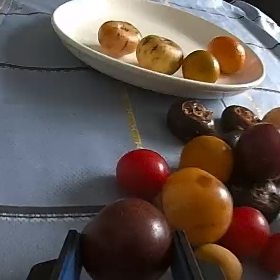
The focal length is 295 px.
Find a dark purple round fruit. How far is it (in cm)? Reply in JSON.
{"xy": [125, 258], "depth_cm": 10.6}
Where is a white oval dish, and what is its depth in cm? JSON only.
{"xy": [77, 16], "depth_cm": 33.2}
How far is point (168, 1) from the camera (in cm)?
55.4
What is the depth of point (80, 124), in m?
0.227
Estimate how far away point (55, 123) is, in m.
0.222
